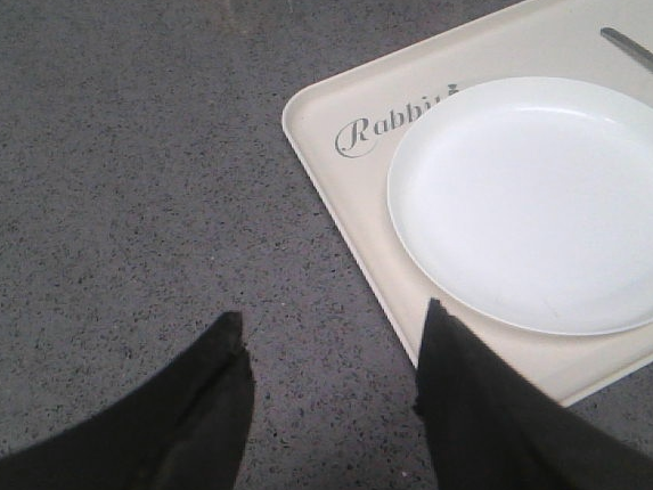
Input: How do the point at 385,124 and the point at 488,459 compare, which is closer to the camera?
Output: the point at 488,459
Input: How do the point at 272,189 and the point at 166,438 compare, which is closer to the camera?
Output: the point at 166,438
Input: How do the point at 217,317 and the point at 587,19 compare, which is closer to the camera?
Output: the point at 217,317
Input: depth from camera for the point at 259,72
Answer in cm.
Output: approx. 43.7 cm
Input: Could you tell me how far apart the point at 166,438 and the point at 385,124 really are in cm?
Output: approx. 33.7 cm
